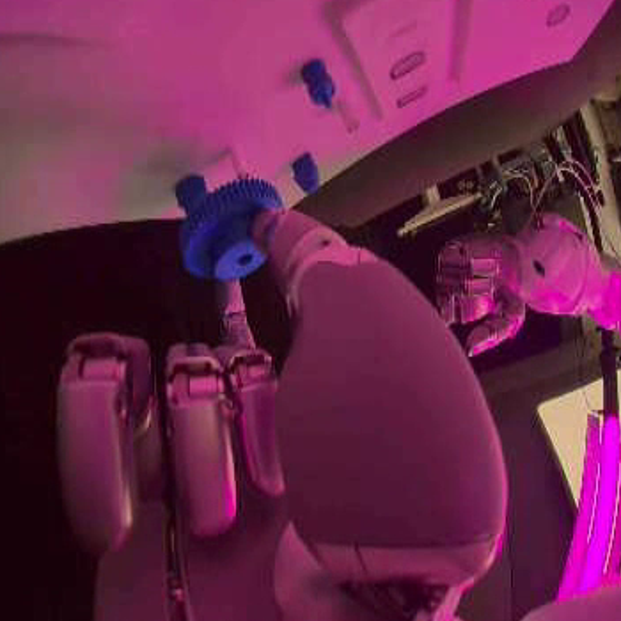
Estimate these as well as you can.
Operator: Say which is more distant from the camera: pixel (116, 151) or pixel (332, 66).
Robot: Pixel (332, 66).
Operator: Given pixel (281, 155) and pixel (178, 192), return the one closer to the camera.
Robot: Pixel (178, 192).
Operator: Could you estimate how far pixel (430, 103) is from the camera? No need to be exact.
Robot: 16 centimeters.
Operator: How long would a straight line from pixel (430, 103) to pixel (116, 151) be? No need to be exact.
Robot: 23 centimeters.
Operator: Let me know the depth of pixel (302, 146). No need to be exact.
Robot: 17 centimeters.
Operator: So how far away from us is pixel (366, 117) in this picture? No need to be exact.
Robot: 16 centimeters.
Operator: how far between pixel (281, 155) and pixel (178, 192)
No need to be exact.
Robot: 8 centimeters.
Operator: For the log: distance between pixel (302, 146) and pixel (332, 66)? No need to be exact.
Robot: 7 centimeters.
